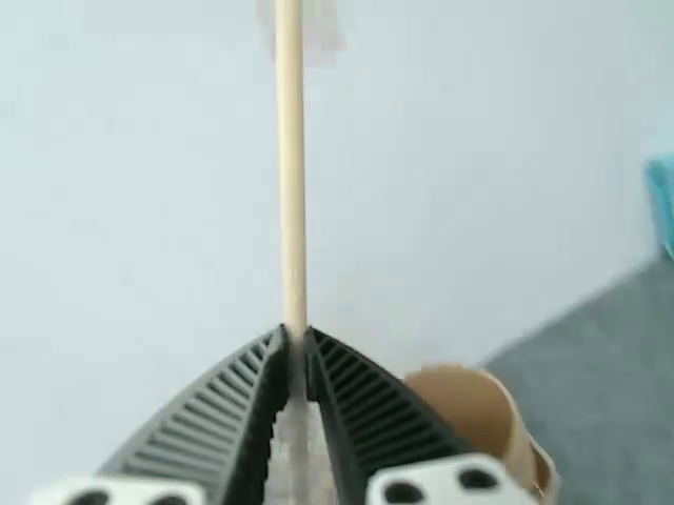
the spot at pixel (x=334, y=243) minus the spot at pixel (x=133, y=35) depth (centimetres):
10.6
the spot at pixel (x=552, y=174) minus the spot at pixel (x=50, y=317) depth (centimetres):
9.0
the spot at pixel (x=131, y=409) minus the spot at pixel (x=215, y=44) depth (centimetres):
9.4
the spot at pixel (x=217, y=148) distance from lens (centimetres):
32.0
the spot at pixel (x=131, y=409) distance from the spot at pixel (x=215, y=44) (centimetres):
28.7
